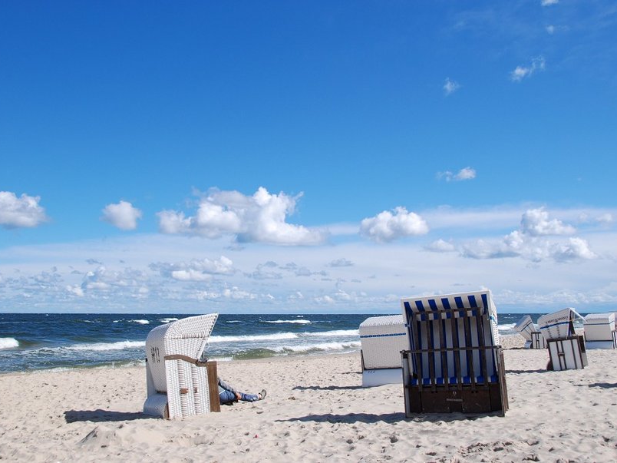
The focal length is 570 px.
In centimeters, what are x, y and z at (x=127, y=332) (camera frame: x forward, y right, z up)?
(4592, -1469, -815)

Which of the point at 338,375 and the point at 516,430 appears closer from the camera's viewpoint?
the point at 516,430

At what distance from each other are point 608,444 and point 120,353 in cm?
2497

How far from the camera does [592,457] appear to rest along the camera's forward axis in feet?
16.0

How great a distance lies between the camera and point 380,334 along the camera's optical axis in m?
11.4

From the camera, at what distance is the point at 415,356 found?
7.67 metres

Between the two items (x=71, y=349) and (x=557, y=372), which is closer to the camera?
(x=557, y=372)

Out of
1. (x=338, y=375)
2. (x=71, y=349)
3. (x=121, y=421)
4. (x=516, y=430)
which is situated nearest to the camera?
(x=516, y=430)

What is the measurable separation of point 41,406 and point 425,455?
887 centimetres

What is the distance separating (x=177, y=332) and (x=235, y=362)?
516 inches

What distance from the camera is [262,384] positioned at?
1377cm

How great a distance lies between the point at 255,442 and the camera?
21.6 feet

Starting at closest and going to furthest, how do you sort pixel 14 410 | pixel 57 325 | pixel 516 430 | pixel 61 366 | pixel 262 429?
pixel 516 430 < pixel 262 429 < pixel 14 410 < pixel 61 366 < pixel 57 325

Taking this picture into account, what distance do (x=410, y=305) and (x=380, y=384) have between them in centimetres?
437

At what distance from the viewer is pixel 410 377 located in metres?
7.51

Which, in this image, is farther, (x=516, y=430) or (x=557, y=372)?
(x=557, y=372)

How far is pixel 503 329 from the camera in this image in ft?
174

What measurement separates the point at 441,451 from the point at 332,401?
4.51 metres

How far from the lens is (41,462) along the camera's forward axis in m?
6.48

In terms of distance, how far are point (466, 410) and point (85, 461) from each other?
455 centimetres

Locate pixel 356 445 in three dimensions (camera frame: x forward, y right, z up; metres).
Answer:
(6.06, 0.51, -2.29)

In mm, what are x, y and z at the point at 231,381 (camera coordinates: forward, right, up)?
(14845, -2018, -3941)

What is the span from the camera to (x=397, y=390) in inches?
407
